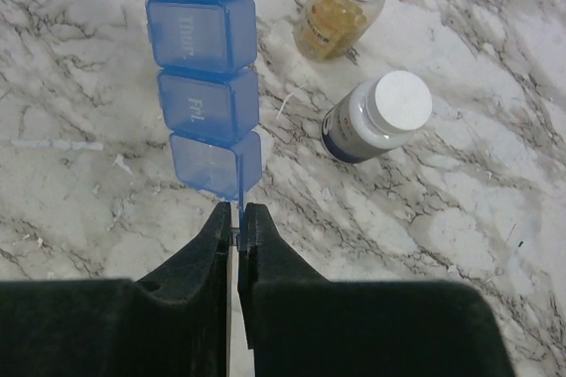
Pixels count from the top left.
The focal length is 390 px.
Input: Work out how far the white cap at (399, 100) is from the camera's viewpoint.
Output: about 23.7 centimetres
Input: open gripper how much for the bottle at (377, 118)?
Output: about 4.6 centimetres
Input: Across, is the white cap at (399, 100) bigger than 7 centimetres? Yes or no?
Output: no
